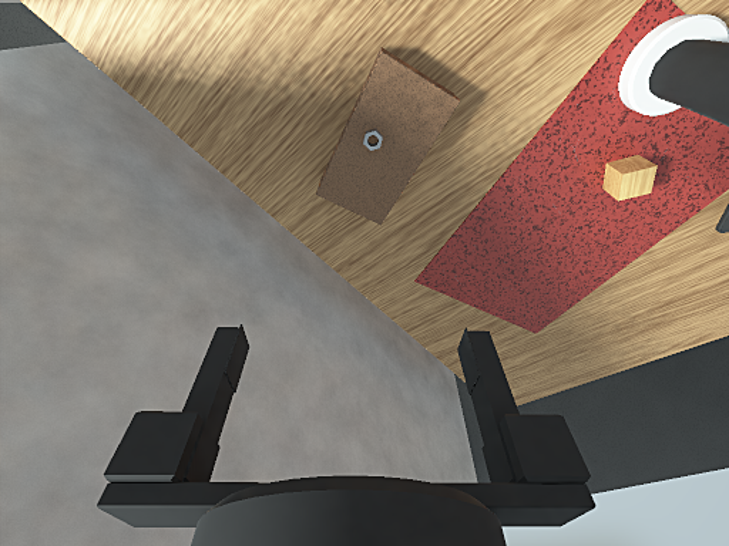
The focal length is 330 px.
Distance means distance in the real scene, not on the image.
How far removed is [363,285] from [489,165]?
0.270 m

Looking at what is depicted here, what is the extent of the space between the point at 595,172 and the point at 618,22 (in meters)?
0.164

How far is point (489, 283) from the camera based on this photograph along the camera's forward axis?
55.7 cm

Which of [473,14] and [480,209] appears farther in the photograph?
[480,209]

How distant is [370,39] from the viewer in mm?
348

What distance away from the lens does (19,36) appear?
1.090 meters

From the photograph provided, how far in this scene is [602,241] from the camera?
0.498 meters

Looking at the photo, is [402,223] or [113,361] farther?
[402,223]

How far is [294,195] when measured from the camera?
46.5 centimetres

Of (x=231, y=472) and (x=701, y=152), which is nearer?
(x=231, y=472)

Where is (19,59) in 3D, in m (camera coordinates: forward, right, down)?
(0.416, -0.438, -0.272)

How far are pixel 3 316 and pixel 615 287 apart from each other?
31.15 inches

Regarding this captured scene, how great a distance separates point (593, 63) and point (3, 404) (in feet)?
2.083

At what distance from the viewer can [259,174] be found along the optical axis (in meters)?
0.446

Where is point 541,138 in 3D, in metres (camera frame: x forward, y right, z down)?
(0.405, 0.219, -0.166)

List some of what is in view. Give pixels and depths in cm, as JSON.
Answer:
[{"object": "nut", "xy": [372, 145], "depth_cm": 36.9}, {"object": "box", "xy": [403, 141], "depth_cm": 37.2}, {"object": "cube", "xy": [630, 177], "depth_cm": 39.6}]

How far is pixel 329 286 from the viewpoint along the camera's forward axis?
0.709m

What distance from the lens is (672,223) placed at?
0.476m
